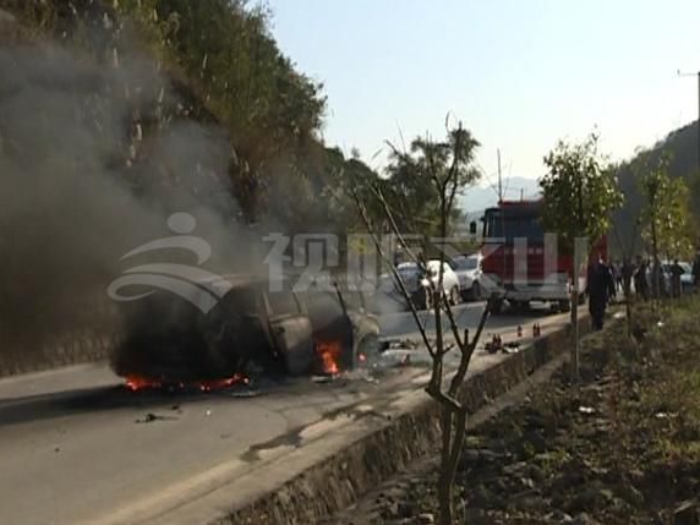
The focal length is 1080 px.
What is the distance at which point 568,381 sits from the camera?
13.2 m

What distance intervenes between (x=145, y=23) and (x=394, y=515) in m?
13.0

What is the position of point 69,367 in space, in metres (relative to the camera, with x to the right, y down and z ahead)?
(-4.05, 1.52, 15.53)

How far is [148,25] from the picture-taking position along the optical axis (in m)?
18.3

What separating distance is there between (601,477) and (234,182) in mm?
12182

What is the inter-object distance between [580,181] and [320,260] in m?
5.73

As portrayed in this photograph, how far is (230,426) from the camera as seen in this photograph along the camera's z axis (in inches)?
385

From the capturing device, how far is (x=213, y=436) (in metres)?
9.30

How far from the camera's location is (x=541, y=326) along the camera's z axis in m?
20.4

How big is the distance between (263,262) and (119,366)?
155 inches

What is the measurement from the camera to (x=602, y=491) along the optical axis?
22.3 feet

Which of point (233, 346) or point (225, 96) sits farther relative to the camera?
point (225, 96)

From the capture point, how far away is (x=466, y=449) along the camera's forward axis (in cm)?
880

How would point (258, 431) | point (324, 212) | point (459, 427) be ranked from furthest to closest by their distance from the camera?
point (324, 212), point (258, 431), point (459, 427)

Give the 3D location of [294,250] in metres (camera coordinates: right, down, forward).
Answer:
(-0.94, -0.21, 18.15)

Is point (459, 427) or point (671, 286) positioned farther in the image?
point (671, 286)

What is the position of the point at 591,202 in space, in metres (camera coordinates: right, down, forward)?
(3.08, -0.76, 13.72)

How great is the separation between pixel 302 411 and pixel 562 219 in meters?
5.03

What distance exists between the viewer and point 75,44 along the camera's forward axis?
15530 mm

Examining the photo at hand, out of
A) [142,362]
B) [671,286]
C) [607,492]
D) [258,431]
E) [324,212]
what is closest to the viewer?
[607,492]

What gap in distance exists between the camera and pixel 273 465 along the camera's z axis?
7.32 meters

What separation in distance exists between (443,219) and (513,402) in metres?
7.12

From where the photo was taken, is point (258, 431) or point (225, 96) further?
point (225, 96)
